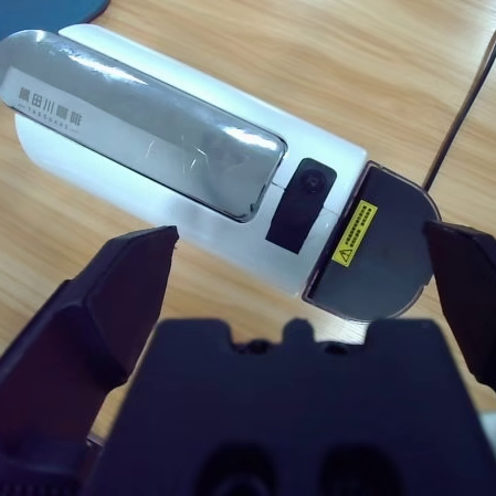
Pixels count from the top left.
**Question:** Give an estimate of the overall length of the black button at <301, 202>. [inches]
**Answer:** 1.9

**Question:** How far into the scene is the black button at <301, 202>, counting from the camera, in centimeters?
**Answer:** 16.8

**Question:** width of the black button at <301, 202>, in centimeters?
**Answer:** 2.0

